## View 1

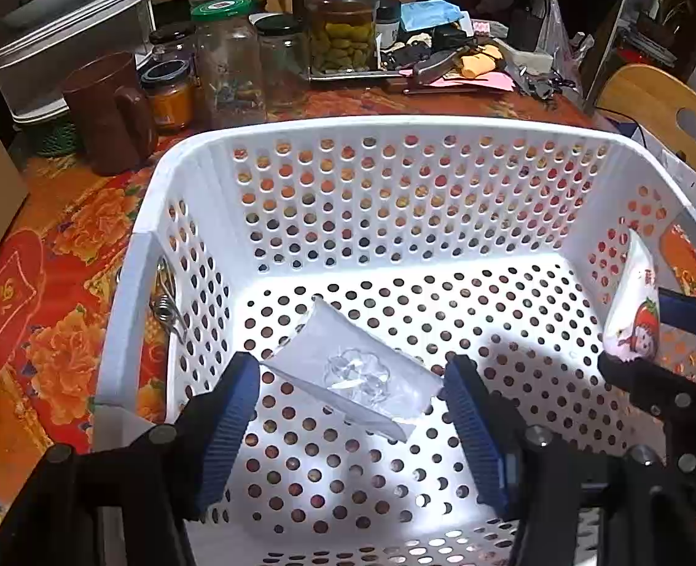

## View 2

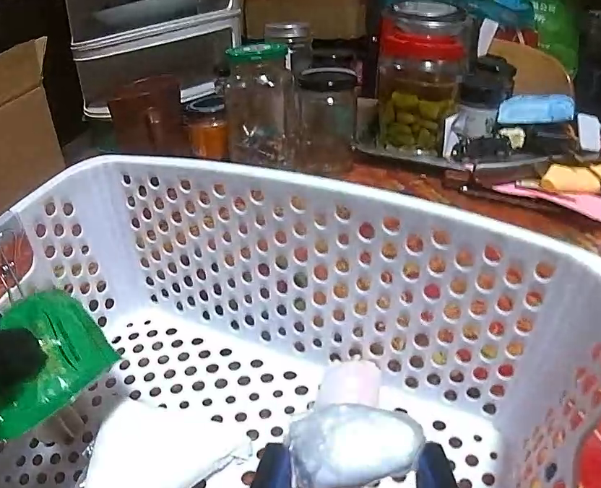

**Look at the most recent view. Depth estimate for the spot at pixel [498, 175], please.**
416mm from the camera.

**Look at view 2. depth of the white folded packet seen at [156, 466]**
Estimated at 179mm.

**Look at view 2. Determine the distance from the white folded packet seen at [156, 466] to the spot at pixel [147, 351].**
Best guess: 105mm.

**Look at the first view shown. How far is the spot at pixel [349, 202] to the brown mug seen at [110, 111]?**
Estimated: 266mm.

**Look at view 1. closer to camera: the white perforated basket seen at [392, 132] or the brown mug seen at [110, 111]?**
The white perforated basket sits closer.

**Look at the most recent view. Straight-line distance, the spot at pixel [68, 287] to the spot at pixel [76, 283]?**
It comes to 7mm.

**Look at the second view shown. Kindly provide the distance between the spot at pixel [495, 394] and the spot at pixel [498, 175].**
Somewhere around 278mm.

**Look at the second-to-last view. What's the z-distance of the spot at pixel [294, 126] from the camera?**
It's roughly 182mm from the lens.

